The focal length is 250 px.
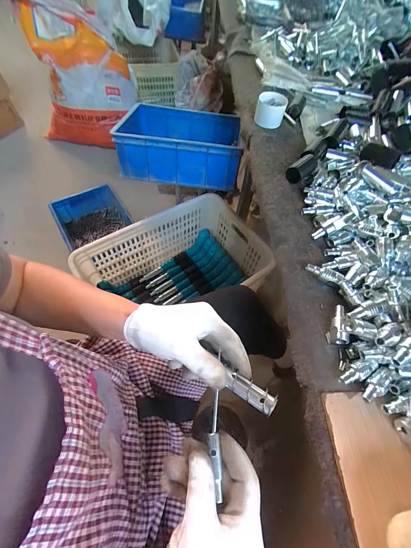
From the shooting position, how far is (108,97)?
1208 mm

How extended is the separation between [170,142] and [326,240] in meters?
0.540

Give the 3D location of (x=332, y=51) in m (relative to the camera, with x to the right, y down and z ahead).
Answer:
(0.406, -0.712, 0.801)

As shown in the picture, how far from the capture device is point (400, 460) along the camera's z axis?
27.1 cm

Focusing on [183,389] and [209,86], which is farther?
[209,86]

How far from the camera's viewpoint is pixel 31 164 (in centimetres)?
139.4

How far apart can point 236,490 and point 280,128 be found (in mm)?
670

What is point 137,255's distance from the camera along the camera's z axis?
898 mm

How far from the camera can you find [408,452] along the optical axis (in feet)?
0.905

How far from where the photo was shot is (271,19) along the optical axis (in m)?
1.023

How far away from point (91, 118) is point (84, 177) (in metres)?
0.307

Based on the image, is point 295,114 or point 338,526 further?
point 295,114

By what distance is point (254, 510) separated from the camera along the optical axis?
0.213 metres

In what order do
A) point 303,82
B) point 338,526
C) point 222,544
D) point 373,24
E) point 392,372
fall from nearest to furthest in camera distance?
point 222,544 < point 338,526 < point 392,372 < point 303,82 < point 373,24

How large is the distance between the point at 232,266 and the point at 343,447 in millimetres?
724

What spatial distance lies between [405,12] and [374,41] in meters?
0.455

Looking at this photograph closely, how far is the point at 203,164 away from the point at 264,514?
1.037 m

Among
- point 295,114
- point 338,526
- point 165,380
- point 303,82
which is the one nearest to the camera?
point 338,526

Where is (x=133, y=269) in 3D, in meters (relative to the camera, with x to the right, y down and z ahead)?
(-0.270, -0.018, 0.935)

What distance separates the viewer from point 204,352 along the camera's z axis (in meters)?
0.253

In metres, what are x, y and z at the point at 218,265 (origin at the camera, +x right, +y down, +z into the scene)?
(0.051, -0.033, 0.982)

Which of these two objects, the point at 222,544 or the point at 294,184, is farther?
the point at 294,184

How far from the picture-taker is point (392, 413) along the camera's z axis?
0.288 m
